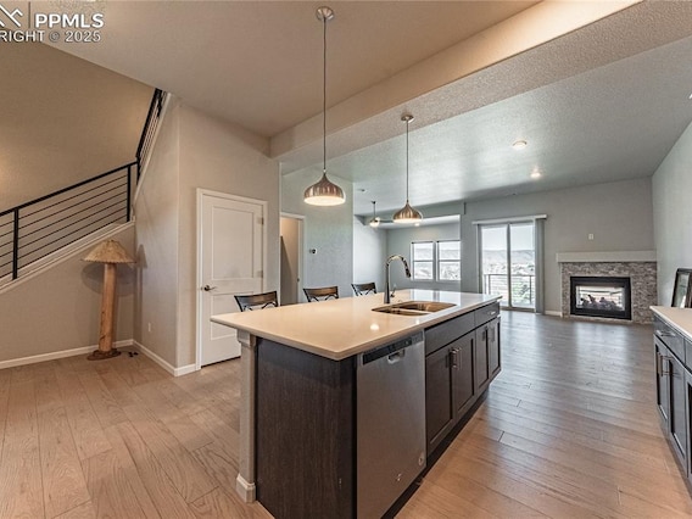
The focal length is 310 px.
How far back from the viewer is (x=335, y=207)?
6.22 metres

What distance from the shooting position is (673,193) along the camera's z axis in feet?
15.6

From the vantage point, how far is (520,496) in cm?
167

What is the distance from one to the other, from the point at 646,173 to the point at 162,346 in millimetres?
8723

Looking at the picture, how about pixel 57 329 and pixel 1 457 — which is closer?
pixel 1 457

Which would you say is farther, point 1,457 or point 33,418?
point 33,418

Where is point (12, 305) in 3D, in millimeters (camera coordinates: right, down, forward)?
(-4075, 557, 3679)

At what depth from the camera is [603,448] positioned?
6.83ft

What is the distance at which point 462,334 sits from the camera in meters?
2.24

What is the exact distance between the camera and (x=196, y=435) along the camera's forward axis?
220cm

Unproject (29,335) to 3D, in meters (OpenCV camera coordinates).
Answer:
(-3.95, 0.95, 3.76)

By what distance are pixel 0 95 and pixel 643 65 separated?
7.97 m

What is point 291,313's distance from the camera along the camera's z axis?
211 centimetres

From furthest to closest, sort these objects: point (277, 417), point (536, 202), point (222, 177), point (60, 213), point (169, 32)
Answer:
point (536, 202), point (60, 213), point (222, 177), point (169, 32), point (277, 417)

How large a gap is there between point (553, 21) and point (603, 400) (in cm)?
306

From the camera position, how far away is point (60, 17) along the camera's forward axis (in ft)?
7.34

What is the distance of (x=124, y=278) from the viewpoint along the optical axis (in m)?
4.57

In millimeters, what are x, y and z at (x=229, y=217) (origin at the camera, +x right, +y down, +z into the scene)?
(-1474, -530, 3845)

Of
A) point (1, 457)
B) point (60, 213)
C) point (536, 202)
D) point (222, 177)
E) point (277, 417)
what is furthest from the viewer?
point (536, 202)

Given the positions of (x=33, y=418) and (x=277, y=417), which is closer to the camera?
(x=277, y=417)

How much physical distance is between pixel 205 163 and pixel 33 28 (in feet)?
5.35

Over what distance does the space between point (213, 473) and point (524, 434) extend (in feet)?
6.98

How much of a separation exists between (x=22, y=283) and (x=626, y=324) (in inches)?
386
